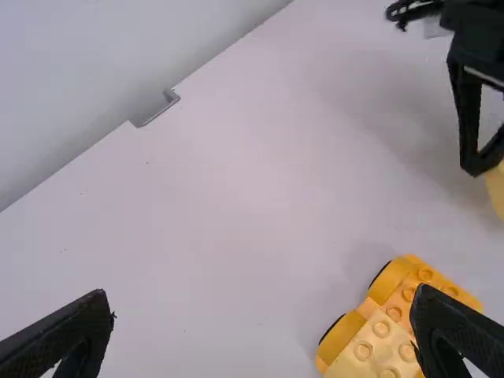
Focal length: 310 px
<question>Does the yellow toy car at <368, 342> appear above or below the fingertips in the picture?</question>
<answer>In the picture, the yellow toy car at <368, 342> is below the fingertips.</answer>
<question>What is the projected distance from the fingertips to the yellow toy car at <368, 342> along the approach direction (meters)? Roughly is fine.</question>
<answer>The yellow toy car at <368, 342>: 0.04 meters.</answer>
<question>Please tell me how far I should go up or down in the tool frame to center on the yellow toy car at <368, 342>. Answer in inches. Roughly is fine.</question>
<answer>Move 3 inches down.</answer>
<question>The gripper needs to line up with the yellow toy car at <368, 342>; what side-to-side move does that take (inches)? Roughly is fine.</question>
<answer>I'd say 2 inches right.</answer>
